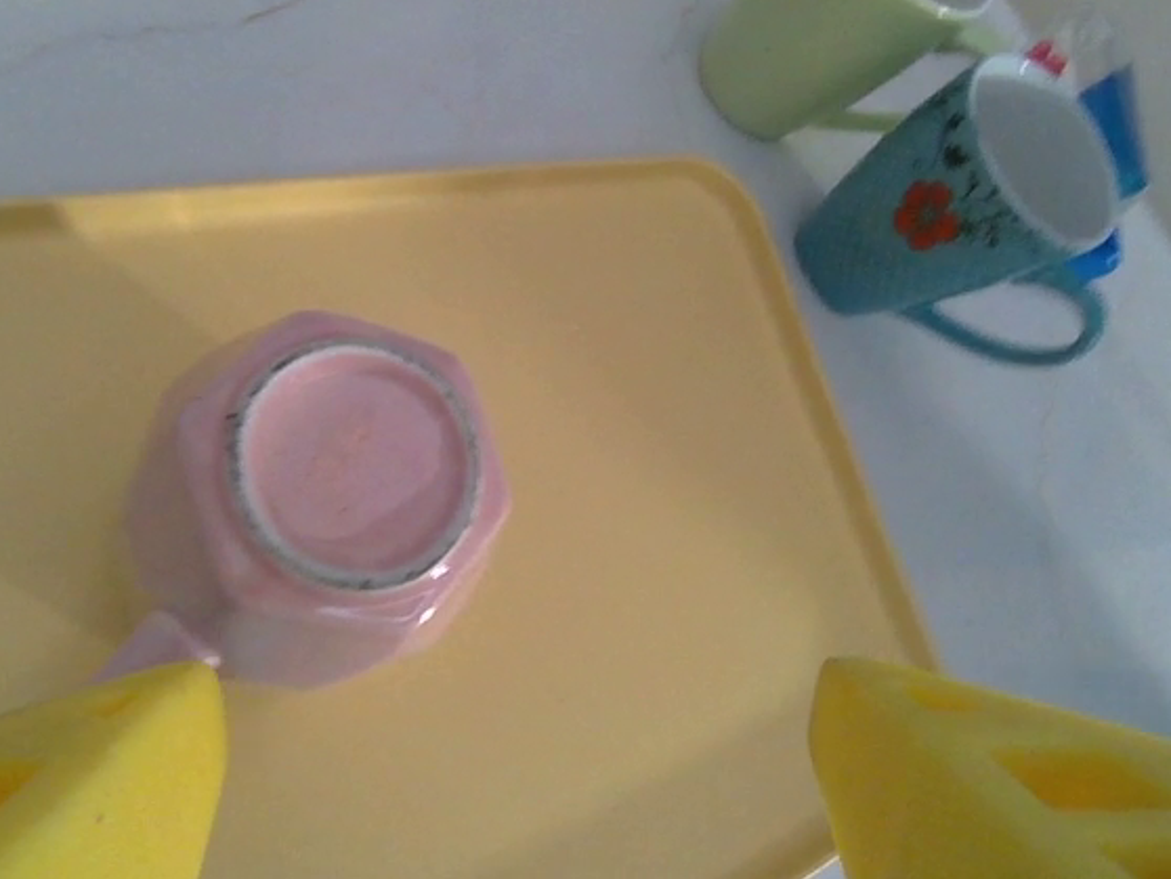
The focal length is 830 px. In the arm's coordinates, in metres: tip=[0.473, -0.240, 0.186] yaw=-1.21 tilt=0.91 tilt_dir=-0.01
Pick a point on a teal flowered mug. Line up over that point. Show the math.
Teal flowered mug: pixel (987, 191)
Where the gripper would land: (276, 717)
Gap right in the picture ~ 0.217 m
Gap up in the picture ~ 0.173 m
Picture right, in the arm's axes = (cos(yaw), sin(yaw)) = (cos(-1.21), sin(-1.21)) = (0.353, -0.936)
Picture up, in the arm's axes = (-sin(yaw), cos(yaw)) = (0.936, 0.353)
Move = gap right * picture right + gap up * picture up = 0.217 * (0.353, -0.936) + 0.173 * (0.936, 0.353) = (0.239, -0.142) m
New position = tip + move = (0.473, -0.240) + (0.239, -0.142) = (0.712, -0.382) m
Distance to move = sqrt(0.239**2 + (-0.142)**2) = 0.278 m
Lined up to begin with (within 0.02 m)? 0.278 >= 0.02, so no
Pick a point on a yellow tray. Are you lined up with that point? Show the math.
Yellow tray: pixel (599, 737)
Where the gripper would land: (276, 717)
Gap right in the picture ~ 0.105 m
Gap up in the picture ~ -0.007 m
Picture right, in the arm's axes = (cos(yaw), sin(yaw)) = (cos(-1.21), sin(-1.21)) = (0.353, -0.936)
Picture up, in the arm's axes = (-sin(yaw), cos(yaw)) = (0.936, 0.353)
Move = gap right * picture right + gap up * picture up = 0.105 * (0.353, -0.936) + (-0.007) * (0.936, 0.353) = (0.031, -0.101) m
New position = tip + move = (0.473, -0.240) + (0.031, -0.101) = (0.504, -0.341) m
Distance to move = sqrt(0.031**2 + (-0.101)**2) = 0.106 m
Lined up (within 0.02 m)? 0.106 >= 0.02, so no
